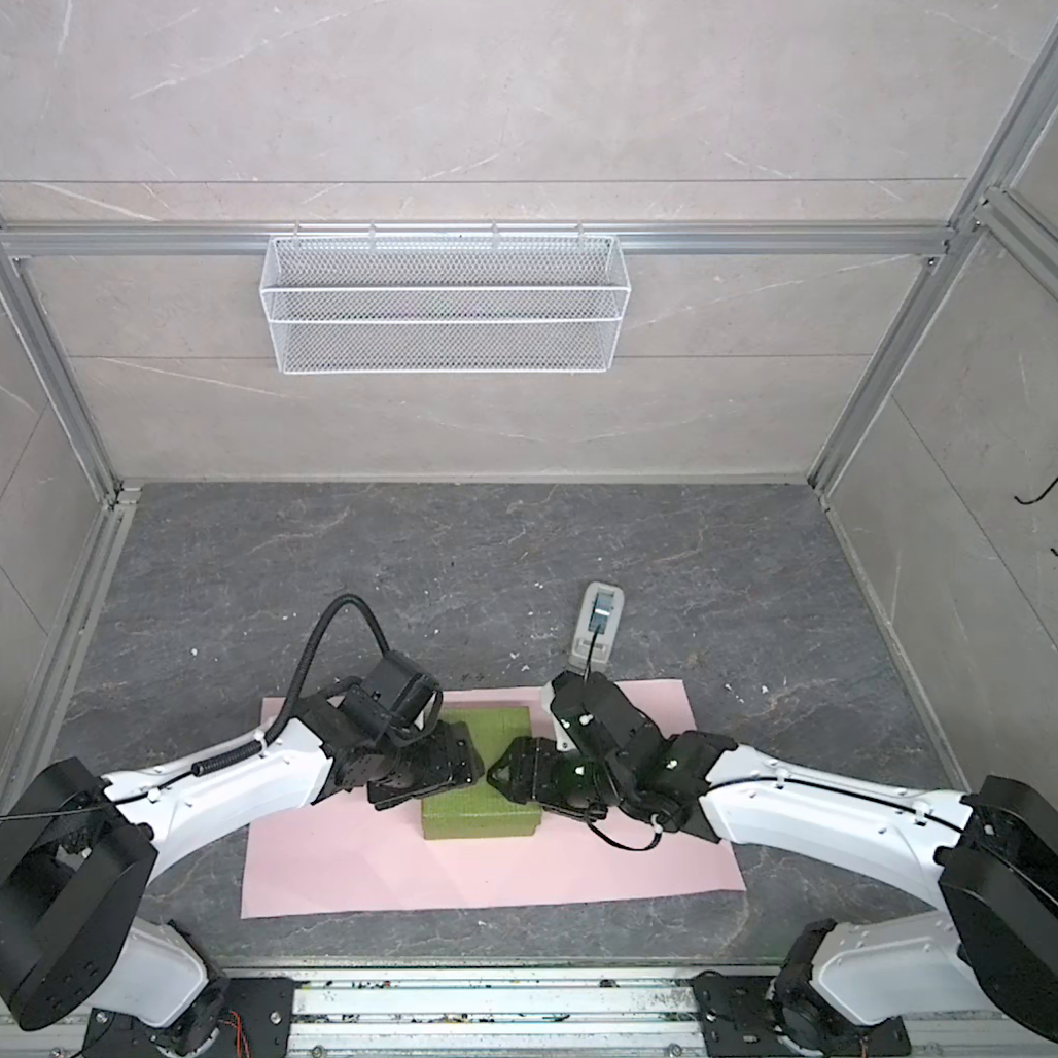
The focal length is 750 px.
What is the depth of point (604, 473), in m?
1.255
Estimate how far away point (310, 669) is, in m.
0.653
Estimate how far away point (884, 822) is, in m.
0.491
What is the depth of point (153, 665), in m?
1.021
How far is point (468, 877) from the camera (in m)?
0.838
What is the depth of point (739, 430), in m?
1.199
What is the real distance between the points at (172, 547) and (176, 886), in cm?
50.5
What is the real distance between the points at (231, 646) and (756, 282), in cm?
86.2
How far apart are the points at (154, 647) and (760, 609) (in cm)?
85.5
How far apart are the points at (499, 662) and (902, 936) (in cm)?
54.6
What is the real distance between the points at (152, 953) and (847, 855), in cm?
50.8
